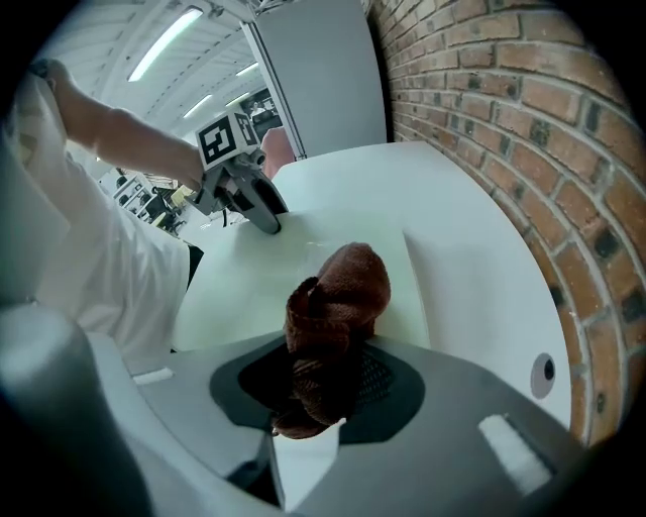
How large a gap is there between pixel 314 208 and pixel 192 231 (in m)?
3.365

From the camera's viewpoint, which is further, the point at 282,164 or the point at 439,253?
the point at 282,164

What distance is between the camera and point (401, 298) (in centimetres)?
12.4

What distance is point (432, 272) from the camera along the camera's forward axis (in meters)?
0.181

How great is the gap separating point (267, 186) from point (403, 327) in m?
0.292

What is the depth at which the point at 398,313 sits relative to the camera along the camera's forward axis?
11.7cm

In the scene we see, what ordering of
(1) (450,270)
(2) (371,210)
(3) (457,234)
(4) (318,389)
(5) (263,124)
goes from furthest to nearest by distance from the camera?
(5) (263,124), (2) (371,210), (3) (457,234), (1) (450,270), (4) (318,389)

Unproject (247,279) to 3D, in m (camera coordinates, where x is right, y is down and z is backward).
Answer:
(-0.095, 0.031, -0.185)

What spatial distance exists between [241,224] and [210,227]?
8.810ft

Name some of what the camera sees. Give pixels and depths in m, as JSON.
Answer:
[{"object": "sheet", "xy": [292, 257], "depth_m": 0.185}, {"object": "cloth", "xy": [339, 303], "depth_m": 0.089}]

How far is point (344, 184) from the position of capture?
0.370 meters

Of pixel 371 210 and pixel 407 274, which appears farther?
pixel 371 210

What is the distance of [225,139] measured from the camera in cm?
14.9

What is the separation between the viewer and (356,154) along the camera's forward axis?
47.3 cm

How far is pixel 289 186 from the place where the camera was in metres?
0.452

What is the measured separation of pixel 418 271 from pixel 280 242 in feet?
0.645

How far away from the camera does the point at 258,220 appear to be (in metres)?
0.217

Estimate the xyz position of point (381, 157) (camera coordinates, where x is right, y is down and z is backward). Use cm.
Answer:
(19.4, -31.7, -42.3)
